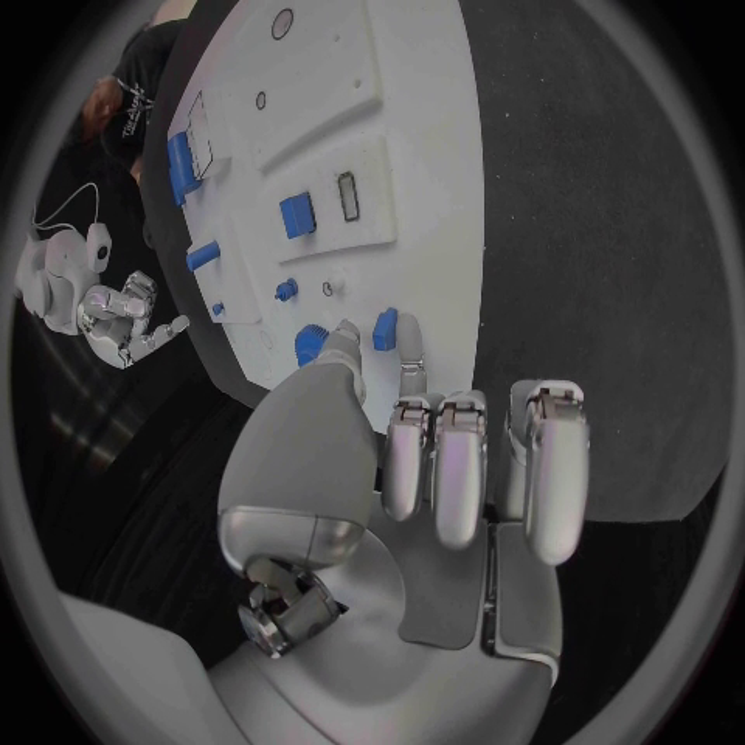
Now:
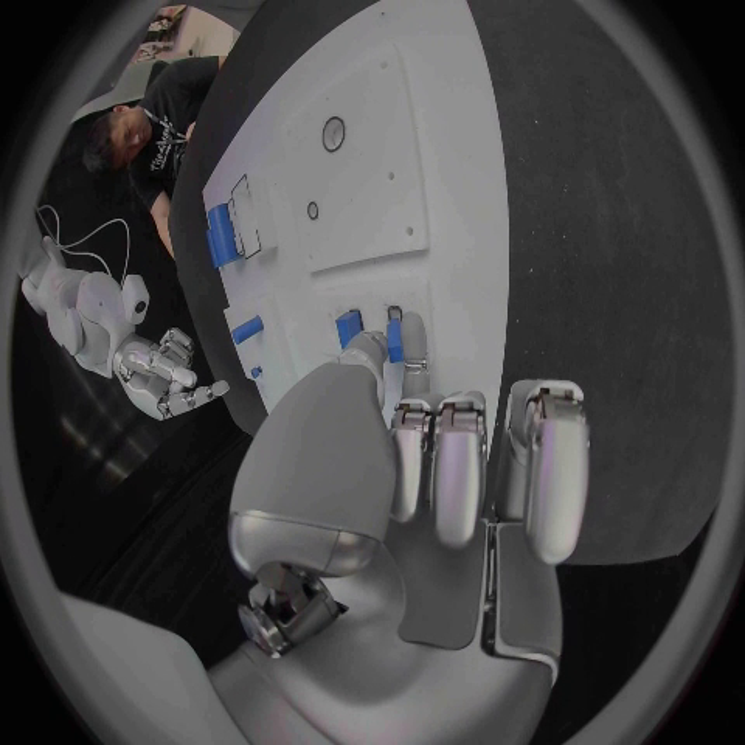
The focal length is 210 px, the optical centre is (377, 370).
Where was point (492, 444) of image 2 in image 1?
[481, 354]
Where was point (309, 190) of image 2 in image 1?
[258, 82]
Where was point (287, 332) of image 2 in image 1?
[244, 253]
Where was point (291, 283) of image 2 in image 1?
[244, 192]
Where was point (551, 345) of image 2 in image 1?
[548, 210]
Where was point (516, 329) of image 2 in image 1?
[500, 188]
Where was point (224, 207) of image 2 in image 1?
[183, 135]
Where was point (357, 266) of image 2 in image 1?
[307, 145]
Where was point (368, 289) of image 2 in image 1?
[317, 163]
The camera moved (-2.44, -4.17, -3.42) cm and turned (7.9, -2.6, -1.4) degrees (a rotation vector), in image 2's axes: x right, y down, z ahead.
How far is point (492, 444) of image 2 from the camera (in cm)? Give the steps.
In image 1: (481, 354)
Lens distortion: too large to triangulate
Depth ≈ 16.7 cm
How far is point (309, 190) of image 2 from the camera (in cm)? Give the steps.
In image 1: (258, 82)
Lens distortion: too large to triangulate
Depth ≈ 14.3 cm
